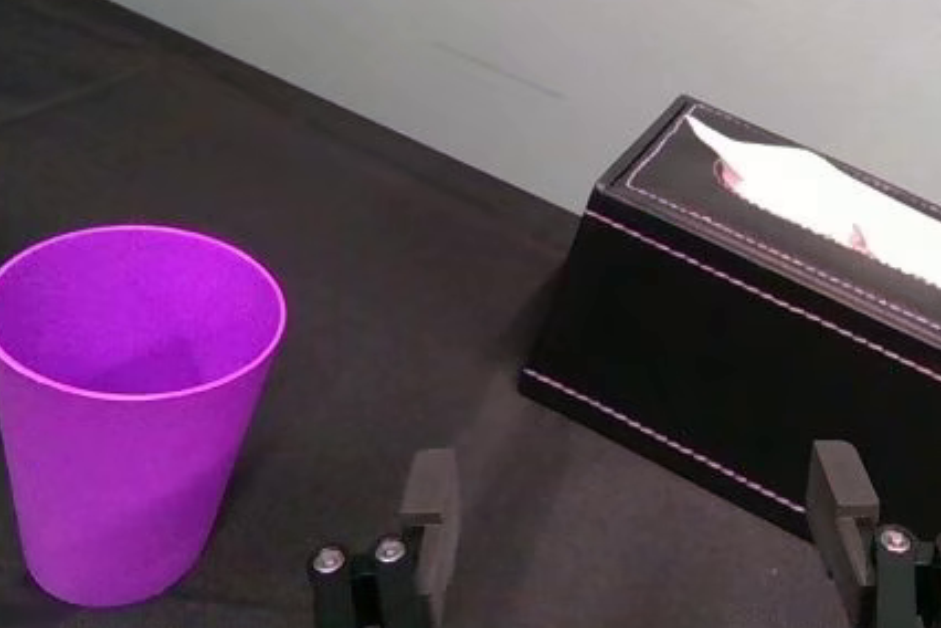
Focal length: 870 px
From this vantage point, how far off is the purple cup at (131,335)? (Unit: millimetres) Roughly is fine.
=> The depth of the purple cup at (131,335) is 234 mm.
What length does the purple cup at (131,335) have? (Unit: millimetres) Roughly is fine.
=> The maximum extent of the purple cup at (131,335) is roughly 93 mm.
